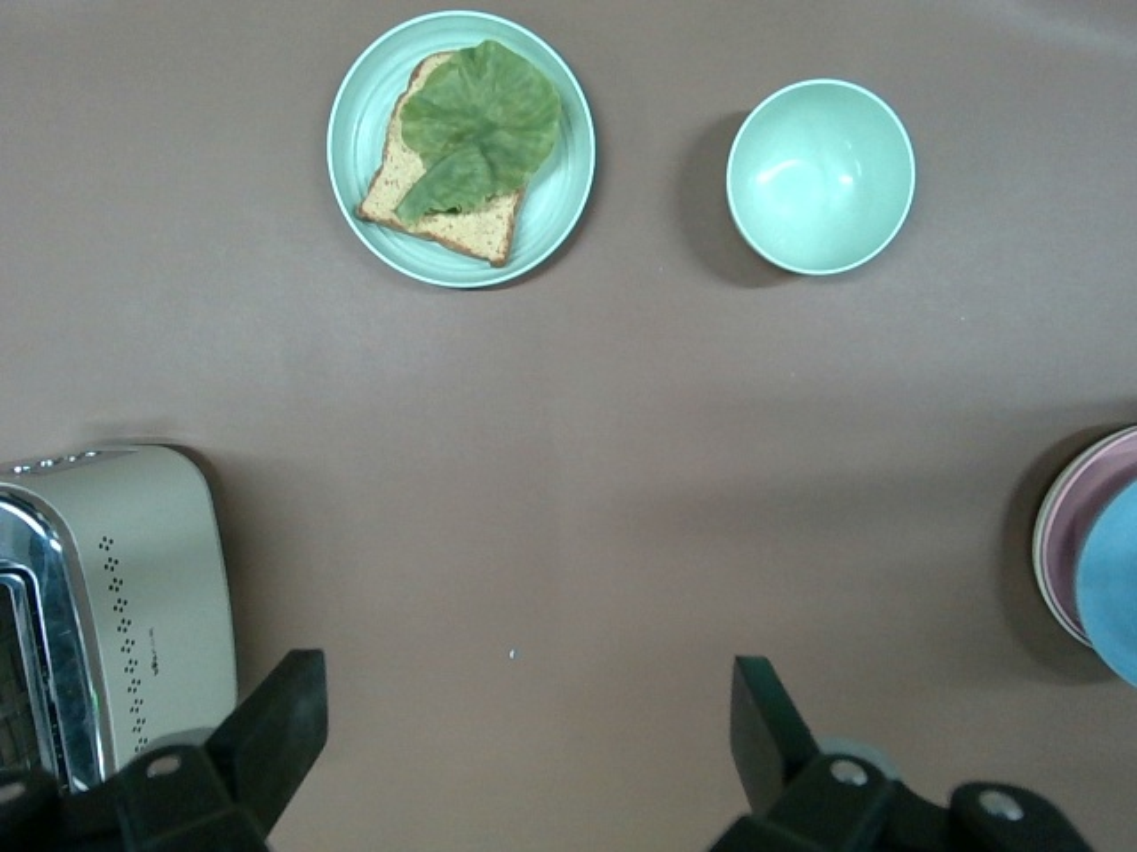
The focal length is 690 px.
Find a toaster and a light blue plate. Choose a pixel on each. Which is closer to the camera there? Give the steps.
Toaster: at (116, 620), depth ≈ 41.9 cm
Light blue plate: at (377, 78), depth ≈ 51.7 cm
Depths: 41.9 < 51.7
Closer to the camera: toaster
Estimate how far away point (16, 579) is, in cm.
38.9
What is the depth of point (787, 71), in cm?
53.0
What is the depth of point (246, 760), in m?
0.117
